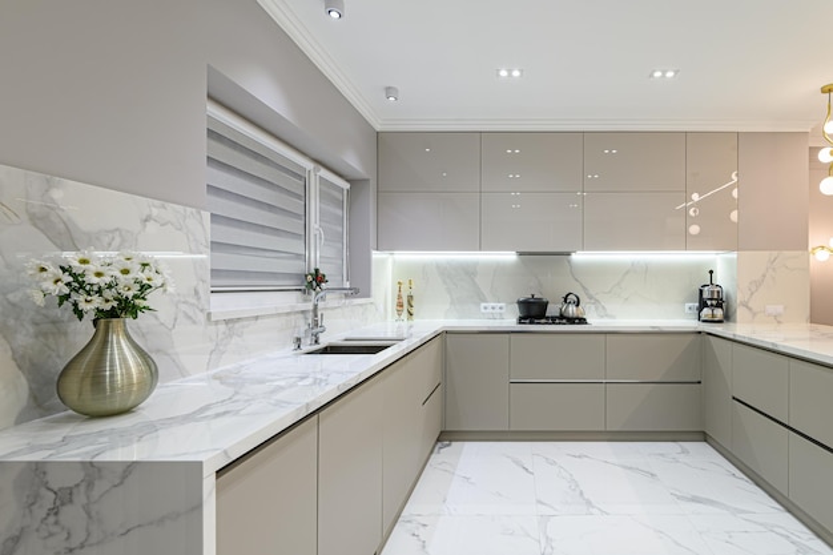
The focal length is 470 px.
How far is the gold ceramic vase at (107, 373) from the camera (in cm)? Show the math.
Edges: (57, 378), (158, 378)
Actual size ≈ 22.6 cm
Size in pixels = 158 - 57 = 101 px
Depth = focal length * actual size / size in pixels = 470 * 22.6 / 101 = 105.2 cm
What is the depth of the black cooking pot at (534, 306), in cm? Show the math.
Edges: (516, 302), (548, 302)
Actual size ≈ 26.6 cm
Size in pixels = 548 - 516 = 32 px
Depth = focal length * actual size / size in pixels = 470 * 26.6 / 32 = 390.7 cm
